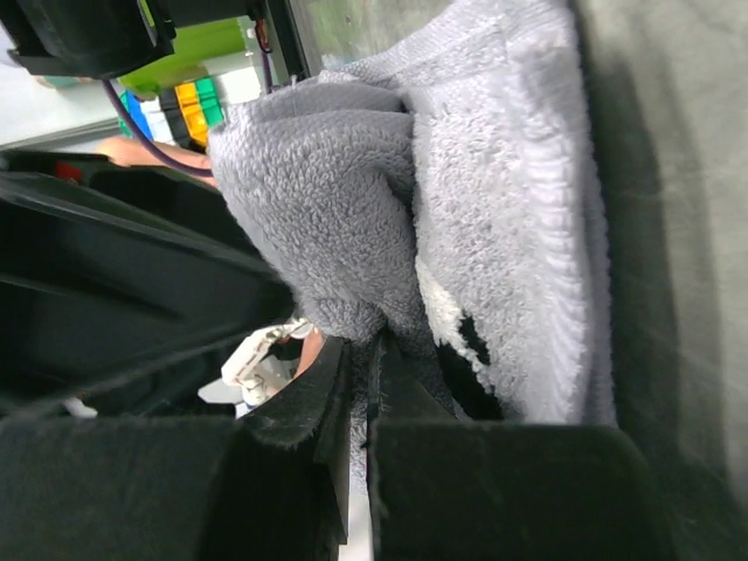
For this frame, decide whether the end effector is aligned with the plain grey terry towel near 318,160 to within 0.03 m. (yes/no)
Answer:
no
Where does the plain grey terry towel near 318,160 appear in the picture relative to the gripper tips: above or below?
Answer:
above
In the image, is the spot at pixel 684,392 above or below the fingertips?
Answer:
below
